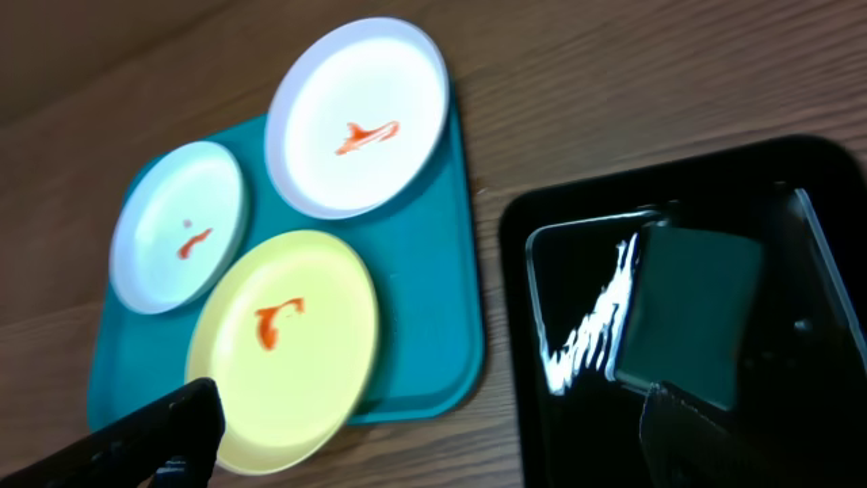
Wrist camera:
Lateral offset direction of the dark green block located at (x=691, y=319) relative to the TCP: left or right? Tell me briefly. That's right.
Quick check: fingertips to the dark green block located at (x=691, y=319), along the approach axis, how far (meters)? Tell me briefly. I'd say 0.126 m.
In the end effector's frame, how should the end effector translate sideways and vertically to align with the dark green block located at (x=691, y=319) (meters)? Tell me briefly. Go 0.140 m right and 0.064 m down.
